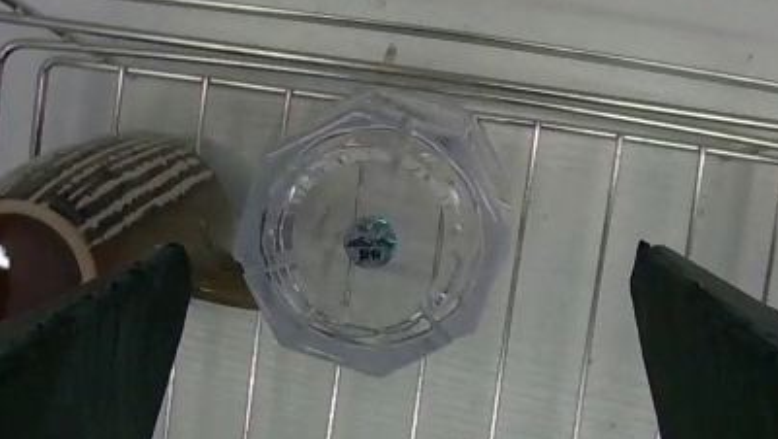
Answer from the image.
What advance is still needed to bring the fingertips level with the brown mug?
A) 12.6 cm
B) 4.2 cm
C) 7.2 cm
B)
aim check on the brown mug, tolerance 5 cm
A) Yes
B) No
B)
